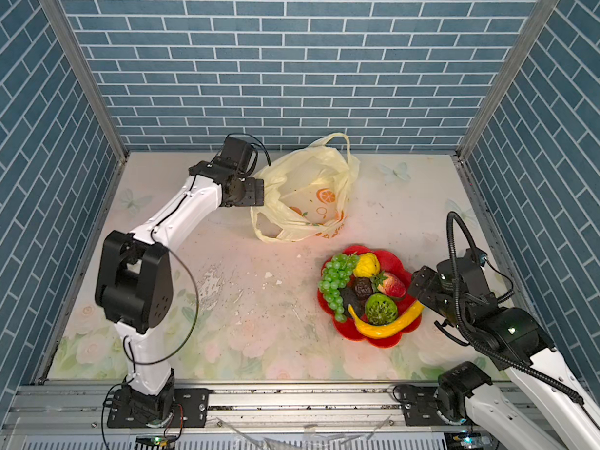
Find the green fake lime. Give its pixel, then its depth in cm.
(381, 308), 82.1 cm
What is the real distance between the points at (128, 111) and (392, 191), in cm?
88.2
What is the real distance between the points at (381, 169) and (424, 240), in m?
0.282
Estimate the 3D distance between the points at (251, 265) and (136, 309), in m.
0.492
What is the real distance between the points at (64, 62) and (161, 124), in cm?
32.0
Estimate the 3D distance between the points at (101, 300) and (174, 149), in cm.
80.5
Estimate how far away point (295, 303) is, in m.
0.899
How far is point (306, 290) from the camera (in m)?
0.921
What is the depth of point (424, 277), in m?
0.711
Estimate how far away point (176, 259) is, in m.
0.485
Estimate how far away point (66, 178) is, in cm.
94.5
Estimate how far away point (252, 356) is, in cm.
82.1
